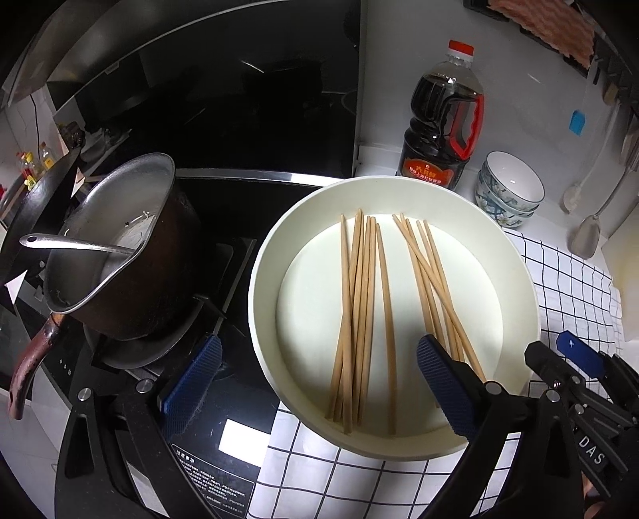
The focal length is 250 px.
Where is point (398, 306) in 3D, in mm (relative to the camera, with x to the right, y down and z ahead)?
(84, 41, 248)

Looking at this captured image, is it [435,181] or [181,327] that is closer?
[181,327]

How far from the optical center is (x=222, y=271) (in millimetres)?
300

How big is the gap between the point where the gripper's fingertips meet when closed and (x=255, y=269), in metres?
0.100

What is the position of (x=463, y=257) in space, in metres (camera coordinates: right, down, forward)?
(0.185, -0.013, 0.279)

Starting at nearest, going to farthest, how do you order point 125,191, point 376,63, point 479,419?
point 479,419 → point 125,191 → point 376,63

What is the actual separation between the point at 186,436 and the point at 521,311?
0.395m

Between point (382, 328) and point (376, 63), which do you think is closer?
point (382, 328)

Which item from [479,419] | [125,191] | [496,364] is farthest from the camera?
[125,191]

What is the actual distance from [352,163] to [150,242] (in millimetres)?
302

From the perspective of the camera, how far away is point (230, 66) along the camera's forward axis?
241 millimetres

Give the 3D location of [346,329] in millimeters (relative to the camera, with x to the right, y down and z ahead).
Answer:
(26, 59, 230)

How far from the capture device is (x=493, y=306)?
0.793ft

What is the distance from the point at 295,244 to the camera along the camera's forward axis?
27.2 cm

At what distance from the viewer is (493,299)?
246 mm

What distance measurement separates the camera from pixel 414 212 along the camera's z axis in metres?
0.302

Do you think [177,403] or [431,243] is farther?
[431,243]

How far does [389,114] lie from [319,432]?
0.434 m

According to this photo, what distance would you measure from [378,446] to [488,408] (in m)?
0.130

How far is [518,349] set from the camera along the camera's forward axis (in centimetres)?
18.2

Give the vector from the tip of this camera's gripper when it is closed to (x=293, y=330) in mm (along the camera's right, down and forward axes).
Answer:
(-26, 28, 107)

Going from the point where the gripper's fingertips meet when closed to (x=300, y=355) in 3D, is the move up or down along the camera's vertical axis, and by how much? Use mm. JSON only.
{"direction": "down", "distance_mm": 50}

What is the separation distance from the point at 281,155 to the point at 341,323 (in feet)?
0.930

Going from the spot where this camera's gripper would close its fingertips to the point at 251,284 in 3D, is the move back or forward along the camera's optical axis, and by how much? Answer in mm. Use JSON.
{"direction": "forward", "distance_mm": 69}

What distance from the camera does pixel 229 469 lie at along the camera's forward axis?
176mm

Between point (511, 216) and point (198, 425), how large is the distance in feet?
1.647

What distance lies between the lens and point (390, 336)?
229mm
